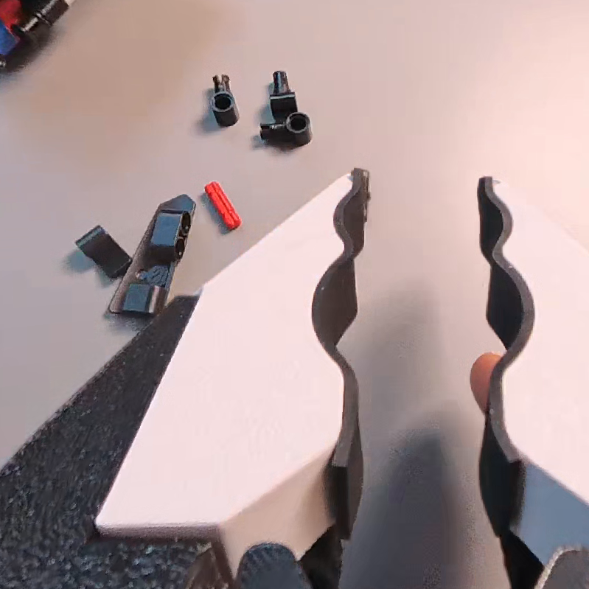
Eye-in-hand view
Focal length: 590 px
**which is deeper the spot at (335,76) or the spot at (125,440)**
The spot at (335,76).

**The spot at (405,499) from the spot at (396,232), distance?**
7.5 cm.

**Taking 30 cm as the threshold, is the spot at (384,537) beyond it from the camera? Write 1 for yes and 0 for no.**
0

